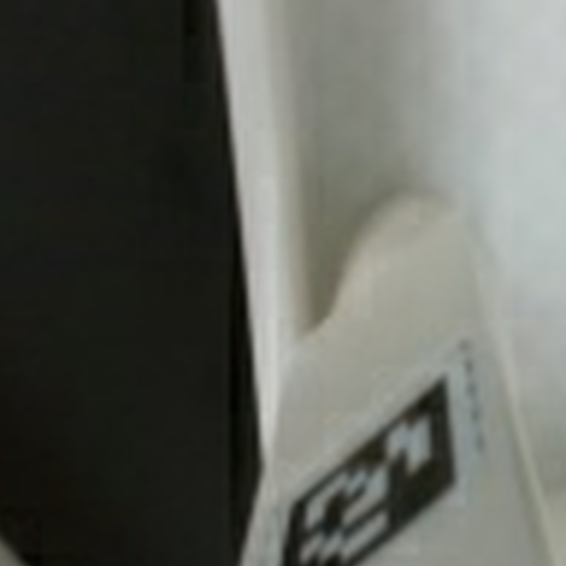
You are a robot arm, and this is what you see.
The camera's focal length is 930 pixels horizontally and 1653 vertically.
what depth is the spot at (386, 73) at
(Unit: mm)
171 millimetres from the camera.
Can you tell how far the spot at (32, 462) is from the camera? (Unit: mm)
About 191 millimetres from the camera.
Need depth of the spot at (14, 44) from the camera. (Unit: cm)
Roughly 18 centimetres.
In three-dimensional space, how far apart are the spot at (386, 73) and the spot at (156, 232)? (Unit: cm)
I'd say 5 centimetres.
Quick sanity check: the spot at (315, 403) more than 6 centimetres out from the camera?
Yes.
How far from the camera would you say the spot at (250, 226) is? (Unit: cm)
Depth: 16 centimetres.
